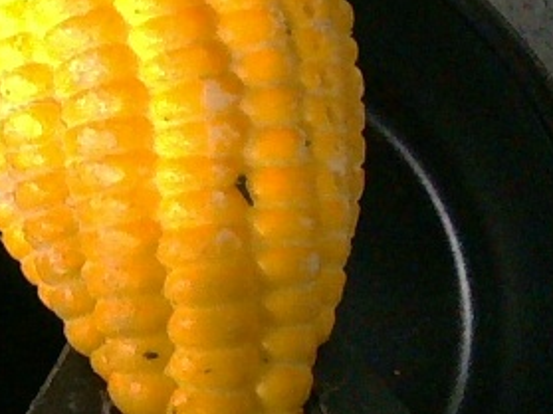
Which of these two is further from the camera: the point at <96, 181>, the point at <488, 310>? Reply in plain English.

the point at <488, 310>

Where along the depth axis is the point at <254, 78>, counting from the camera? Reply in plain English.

Close to 8 cm.

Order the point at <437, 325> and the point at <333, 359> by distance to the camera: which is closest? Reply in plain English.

That would be the point at <333, 359>.

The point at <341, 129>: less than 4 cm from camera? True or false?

false

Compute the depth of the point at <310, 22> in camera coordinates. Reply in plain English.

The point at <310, 22> sits about 8 cm away.

